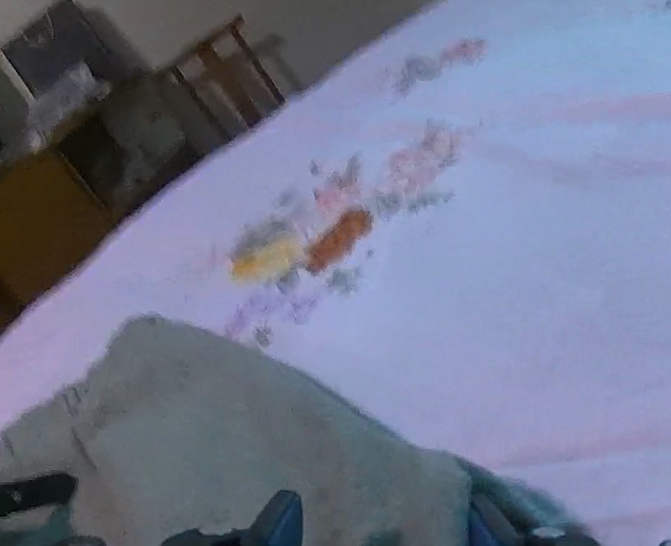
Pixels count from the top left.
(1) Next: point (583,281) or point (152,21), which is closer to the camera?
Solution: point (583,281)
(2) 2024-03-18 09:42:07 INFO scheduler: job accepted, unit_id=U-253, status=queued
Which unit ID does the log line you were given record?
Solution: The log line records unit ID U-253.
(3) Tell me how far into the scene point (7,115) sits, measured from the camera. (in mm) Roughly is fine.
Solution: approx. 1806 millimetres
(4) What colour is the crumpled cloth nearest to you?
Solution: Greyish green
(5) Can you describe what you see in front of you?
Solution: A pale sheet with a printed floral pattern stretches across most of the view, and a crumpled cloth lies on it in the foreground. In the background there is some wooden furniture against a plain wall. The view is tilted and a little blurry, and dark gripper parts show along the bottom edge.
(6) What distance separates the spot near (198,413) from the camera? (in mm) Roughly is fine.
Solution: approx. 281 millimetres
(7) What is the Euclidean distance between point (463,199) and the spot near (198,413)? (in mm) Roughly is fine.
Solution: approx. 203 millimetres
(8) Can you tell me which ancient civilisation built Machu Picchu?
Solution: Machu Picchu was built by the Inca civilisation.
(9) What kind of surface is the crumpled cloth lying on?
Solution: A pale, flower-patterned sheet
